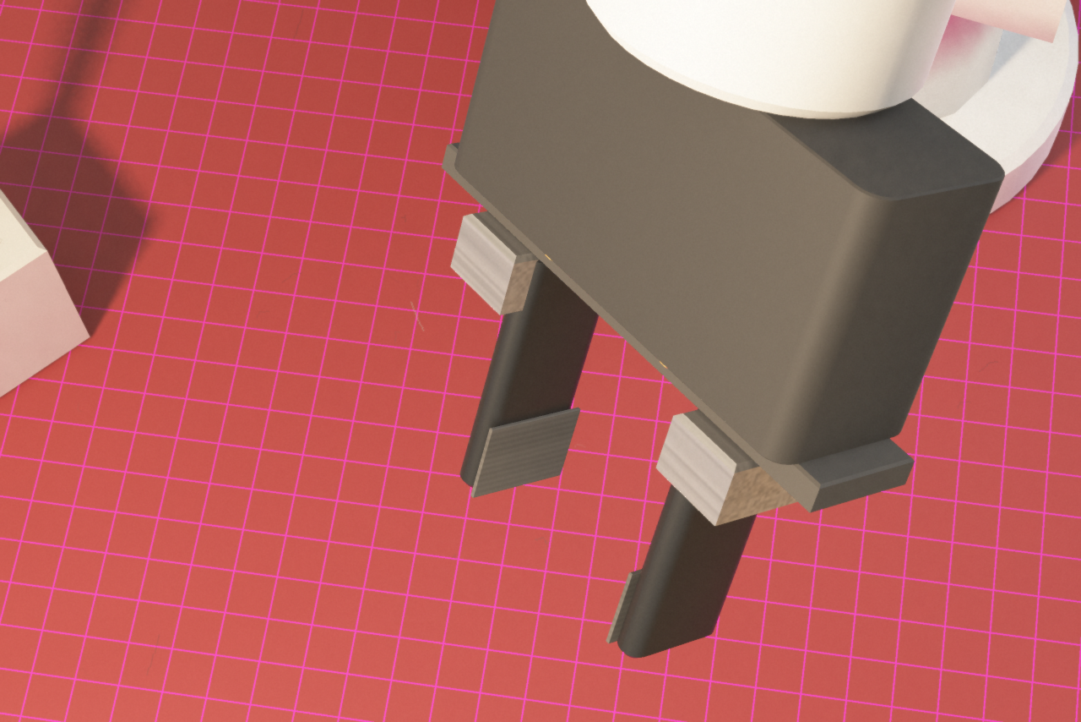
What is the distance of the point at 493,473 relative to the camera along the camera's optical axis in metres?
0.450

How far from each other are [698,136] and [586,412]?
0.443 metres

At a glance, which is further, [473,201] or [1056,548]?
[473,201]

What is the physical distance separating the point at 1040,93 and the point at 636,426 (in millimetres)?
187

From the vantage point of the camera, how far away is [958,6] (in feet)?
2.347

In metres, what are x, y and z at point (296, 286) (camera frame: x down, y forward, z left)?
(-0.027, 0.836, 0.088)

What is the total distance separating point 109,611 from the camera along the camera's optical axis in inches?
31.01

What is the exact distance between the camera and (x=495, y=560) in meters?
0.791

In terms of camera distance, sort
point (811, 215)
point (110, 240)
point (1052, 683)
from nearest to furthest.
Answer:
point (811, 215), point (1052, 683), point (110, 240)

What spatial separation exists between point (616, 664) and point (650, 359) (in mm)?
388

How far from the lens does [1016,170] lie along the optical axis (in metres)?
0.815

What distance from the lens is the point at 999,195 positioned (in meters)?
0.826

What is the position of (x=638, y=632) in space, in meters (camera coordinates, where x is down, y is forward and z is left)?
(0.049, 0.418, -0.018)

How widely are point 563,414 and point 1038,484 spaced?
384 millimetres

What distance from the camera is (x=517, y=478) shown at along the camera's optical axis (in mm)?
456

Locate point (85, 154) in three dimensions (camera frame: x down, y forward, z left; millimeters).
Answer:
(-77, 861, 170)

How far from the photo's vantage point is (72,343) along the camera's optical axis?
82.3cm

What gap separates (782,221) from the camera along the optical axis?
0.361m

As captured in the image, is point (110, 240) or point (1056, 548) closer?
point (1056, 548)

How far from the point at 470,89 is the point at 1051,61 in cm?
21.4

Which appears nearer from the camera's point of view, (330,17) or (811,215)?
(811,215)

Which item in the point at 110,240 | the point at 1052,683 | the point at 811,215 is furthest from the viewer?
the point at 110,240

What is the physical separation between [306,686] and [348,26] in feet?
0.852
